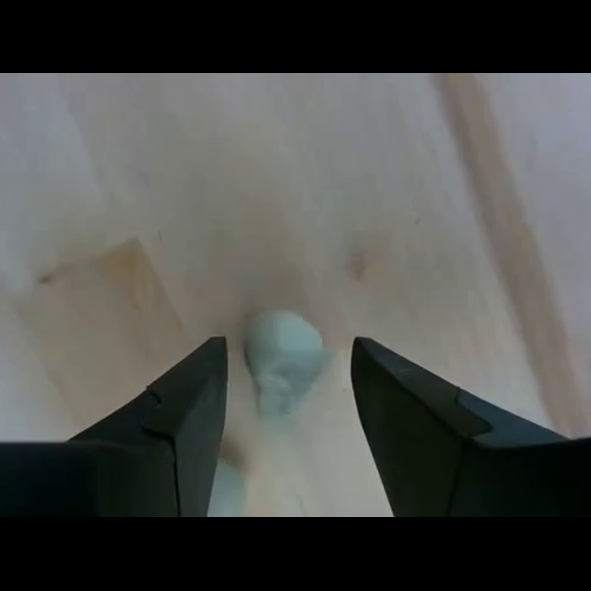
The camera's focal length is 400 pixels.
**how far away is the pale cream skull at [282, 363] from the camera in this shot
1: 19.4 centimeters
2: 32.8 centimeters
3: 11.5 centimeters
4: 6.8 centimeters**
3

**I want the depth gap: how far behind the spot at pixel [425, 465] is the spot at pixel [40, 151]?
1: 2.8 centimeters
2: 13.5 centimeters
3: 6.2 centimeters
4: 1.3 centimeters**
1

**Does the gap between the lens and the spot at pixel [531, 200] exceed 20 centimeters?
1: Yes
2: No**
2

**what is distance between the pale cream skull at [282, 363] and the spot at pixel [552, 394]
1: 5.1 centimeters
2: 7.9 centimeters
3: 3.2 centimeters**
2

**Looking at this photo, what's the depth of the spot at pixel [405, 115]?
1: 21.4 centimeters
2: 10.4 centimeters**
2

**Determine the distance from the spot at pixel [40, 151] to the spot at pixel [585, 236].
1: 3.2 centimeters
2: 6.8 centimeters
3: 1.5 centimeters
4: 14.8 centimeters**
4

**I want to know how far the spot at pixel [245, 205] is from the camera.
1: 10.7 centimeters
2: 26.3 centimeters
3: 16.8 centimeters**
1

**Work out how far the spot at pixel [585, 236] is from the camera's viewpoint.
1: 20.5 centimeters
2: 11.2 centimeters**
2

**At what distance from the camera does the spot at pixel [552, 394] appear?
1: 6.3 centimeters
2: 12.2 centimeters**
2

